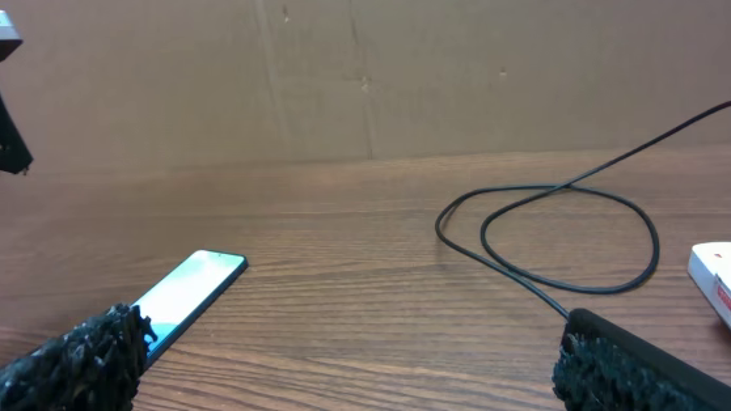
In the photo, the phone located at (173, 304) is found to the left of the gripper.
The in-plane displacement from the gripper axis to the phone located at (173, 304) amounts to 17.5 centimeters left and 20.7 centimeters down.
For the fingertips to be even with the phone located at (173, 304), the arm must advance 23.9 centimeters.
